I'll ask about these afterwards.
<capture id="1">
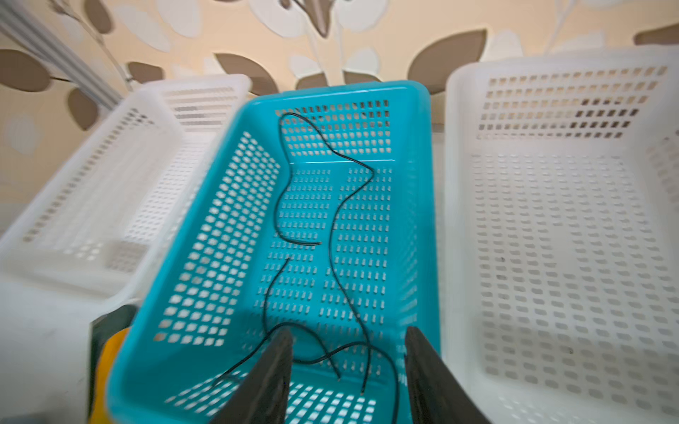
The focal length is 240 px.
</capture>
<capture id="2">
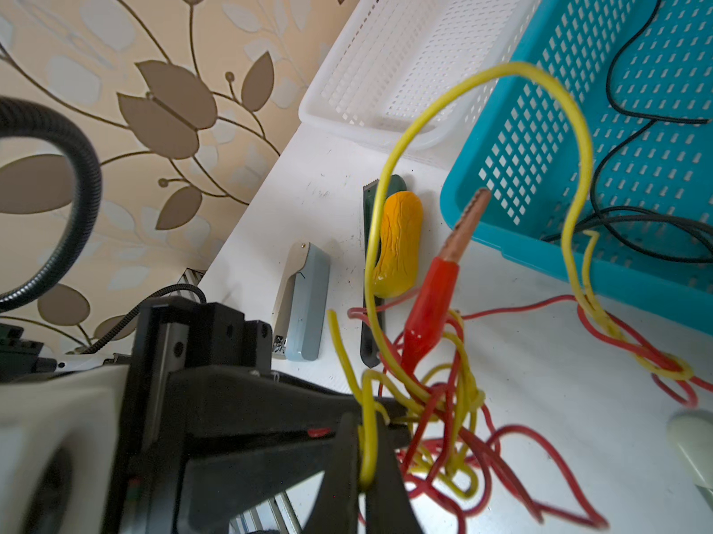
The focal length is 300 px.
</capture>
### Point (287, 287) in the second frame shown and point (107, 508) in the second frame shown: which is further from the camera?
Point (287, 287) in the second frame shown.

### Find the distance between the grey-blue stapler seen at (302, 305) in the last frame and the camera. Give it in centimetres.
38.2 centimetres.

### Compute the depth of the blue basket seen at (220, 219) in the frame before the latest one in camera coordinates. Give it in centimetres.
29.0 centimetres.

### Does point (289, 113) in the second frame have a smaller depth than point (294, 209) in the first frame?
No.

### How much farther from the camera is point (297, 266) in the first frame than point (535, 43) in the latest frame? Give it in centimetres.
9.3 centimetres.

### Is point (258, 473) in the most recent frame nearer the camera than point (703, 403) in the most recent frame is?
Yes.

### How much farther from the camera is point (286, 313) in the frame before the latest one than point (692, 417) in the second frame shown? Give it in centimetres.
10.8 centimetres.

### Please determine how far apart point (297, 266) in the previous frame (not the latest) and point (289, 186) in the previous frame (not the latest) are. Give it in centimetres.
12.9 centimetres.

